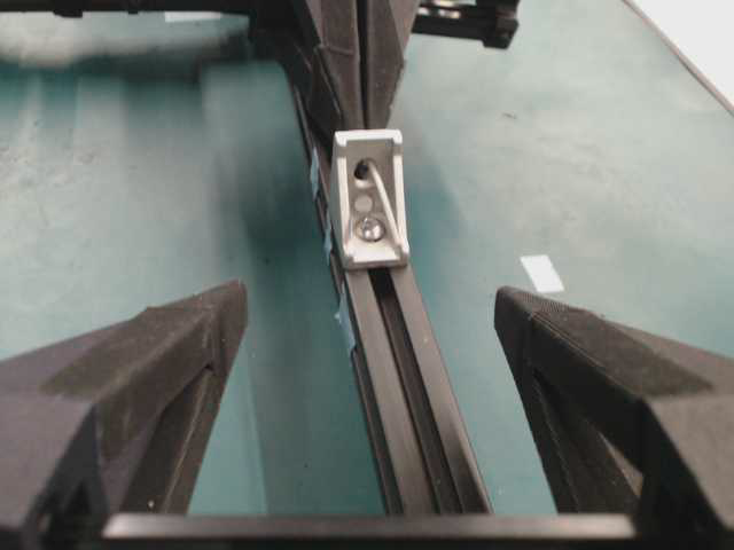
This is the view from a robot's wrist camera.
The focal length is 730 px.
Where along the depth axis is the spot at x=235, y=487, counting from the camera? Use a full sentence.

The spot at x=235, y=487 lies at roughly 19.7 centimeters from the camera.

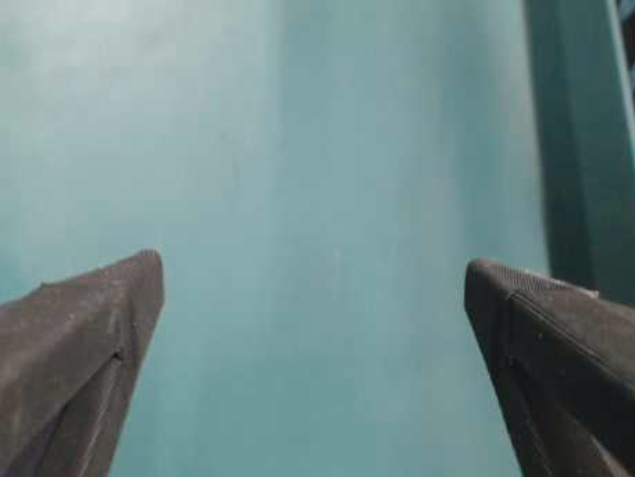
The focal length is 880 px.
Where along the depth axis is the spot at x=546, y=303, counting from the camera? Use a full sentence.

The spot at x=546, y=303 lies at roughly 12.8 centimeters from the camera.

